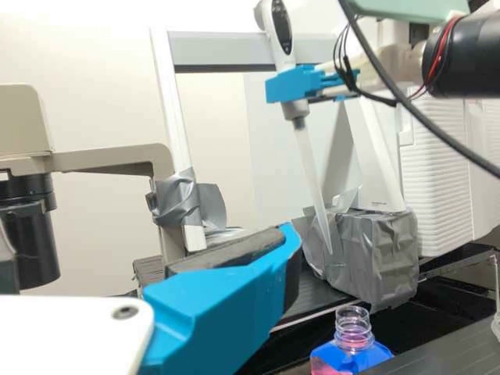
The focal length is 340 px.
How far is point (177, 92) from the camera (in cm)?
41.4
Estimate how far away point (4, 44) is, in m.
0.965
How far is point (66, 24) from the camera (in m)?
1.010
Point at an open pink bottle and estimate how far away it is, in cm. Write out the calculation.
Pixel: (351, 344)
Endpoints: (310, 358), (371, 330)
Size in pixels = sqrt((371 - 310)**2 + (358 - 330)**2) = 67 px
Real size ~ 7.4 cm
Distance = focal length * real size / size in pixels = 340 * 7.4 / 67 = 37.6 cm
